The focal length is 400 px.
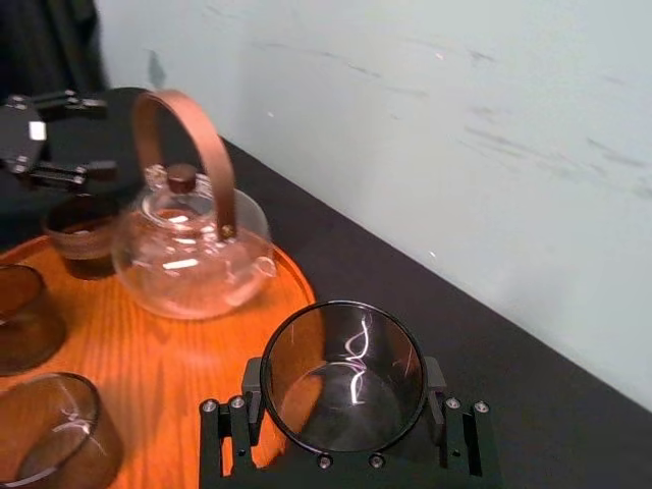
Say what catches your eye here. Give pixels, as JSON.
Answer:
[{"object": "glass", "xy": [343, 373]}]

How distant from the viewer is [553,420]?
0.317 meters

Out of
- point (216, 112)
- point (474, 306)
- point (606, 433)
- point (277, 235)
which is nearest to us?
point (606, 433)

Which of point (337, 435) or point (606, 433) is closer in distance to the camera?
point (337, 435)

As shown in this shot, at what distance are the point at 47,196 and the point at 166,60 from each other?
34.2 centimetres

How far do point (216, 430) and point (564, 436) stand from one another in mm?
288

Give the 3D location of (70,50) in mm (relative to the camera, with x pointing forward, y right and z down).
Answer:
(854, -554, -431)

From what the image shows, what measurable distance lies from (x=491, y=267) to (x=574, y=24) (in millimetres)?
210

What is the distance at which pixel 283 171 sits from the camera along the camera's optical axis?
0.582m

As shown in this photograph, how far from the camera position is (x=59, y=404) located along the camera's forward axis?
265mm

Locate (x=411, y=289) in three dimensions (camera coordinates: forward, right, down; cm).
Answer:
(42.1, 8.7, 4.1)

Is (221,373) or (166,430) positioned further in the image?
(221,373)

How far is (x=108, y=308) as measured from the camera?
37.1cm

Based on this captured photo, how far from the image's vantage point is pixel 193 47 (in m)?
0.620

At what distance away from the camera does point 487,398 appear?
329 millimetres

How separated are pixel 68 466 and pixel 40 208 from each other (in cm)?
37.9

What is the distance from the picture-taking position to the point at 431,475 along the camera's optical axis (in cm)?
12.4

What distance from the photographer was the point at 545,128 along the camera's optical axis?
0.304 meters
